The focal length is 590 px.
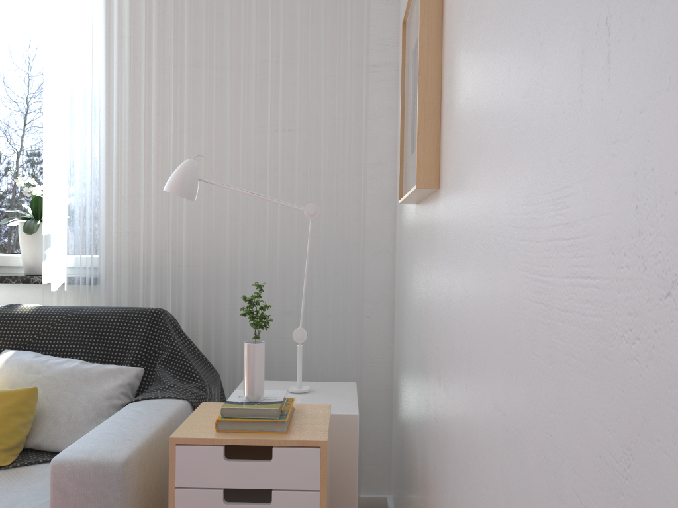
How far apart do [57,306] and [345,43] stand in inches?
57.3

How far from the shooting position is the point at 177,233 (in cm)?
230

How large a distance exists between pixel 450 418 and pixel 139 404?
1005 millimetres

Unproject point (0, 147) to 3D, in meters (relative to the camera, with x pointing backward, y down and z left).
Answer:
(-2.65, -0.53, 1.53)

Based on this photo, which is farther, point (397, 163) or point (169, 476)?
point (397, 163)

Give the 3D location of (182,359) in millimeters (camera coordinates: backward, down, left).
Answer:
(-1991, 323, 531)

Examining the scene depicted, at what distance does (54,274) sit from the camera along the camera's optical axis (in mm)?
2313

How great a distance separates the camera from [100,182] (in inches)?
90.9

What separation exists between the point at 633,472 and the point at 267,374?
2023 mm

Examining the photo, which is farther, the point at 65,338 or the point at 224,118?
the point at 224,118

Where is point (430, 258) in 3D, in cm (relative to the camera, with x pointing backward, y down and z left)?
(-139, -1, -22)

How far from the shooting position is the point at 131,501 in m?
1.32

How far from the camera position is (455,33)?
1.10m

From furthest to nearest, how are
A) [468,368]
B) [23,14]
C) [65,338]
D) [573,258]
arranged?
[23,14] > [65,338] > [468,368] > [573,258]

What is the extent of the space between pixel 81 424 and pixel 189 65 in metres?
1.40

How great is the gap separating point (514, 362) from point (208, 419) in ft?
3.12

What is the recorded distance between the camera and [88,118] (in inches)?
91.1

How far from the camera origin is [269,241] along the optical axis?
233cm

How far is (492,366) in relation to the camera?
30.9 inches

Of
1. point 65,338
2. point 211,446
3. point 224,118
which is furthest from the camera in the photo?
point 224,118

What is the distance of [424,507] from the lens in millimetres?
1420

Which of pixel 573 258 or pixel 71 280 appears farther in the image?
pixel 71 280

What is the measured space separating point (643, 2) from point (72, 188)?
2.29 metres
